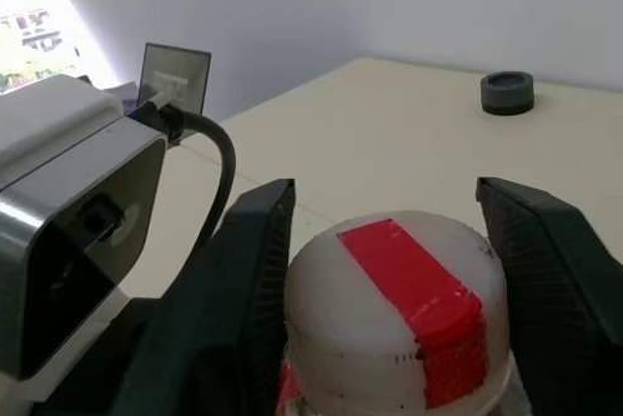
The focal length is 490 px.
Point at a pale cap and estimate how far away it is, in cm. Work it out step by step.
Pixel: (393, 316)
Endpoints: (288, 337), (506, 321)
Size in the image = √((506 - 288)² + (337 - 321)²) = 219 px
Real size ≈ 3.5 cm
Depth = focal length × real size / size in the image = 490 × 3.5 / 219 = 7.8 cm
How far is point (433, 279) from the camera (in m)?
0.078
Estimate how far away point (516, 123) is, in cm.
56.6
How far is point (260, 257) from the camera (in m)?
0.072
